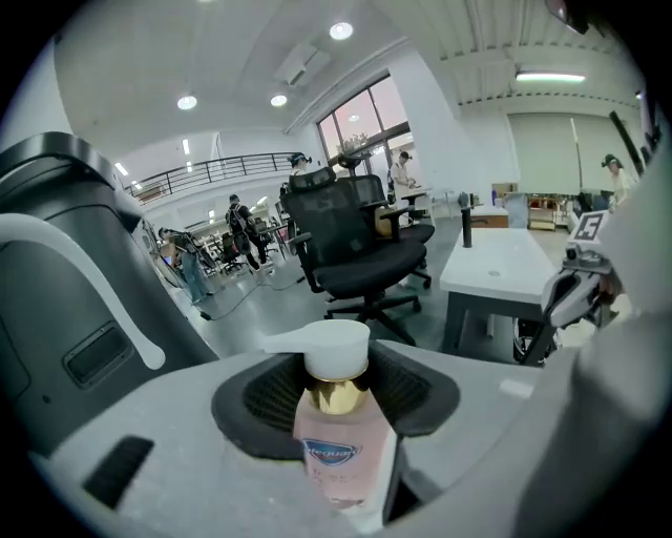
Find the distance between the spot at pixel column 273, row 298 and the camera. In metres, please. Format: JSON Answer: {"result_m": 1.783}
Point to a black office chair. Format: JSON Answer: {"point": [357, 247]}
What is the true 3D distance from the spot at pixel column 356, row 213 to the spot at pixel column 320, row 209, in metres? Format: JSON Answer: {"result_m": 0.264}
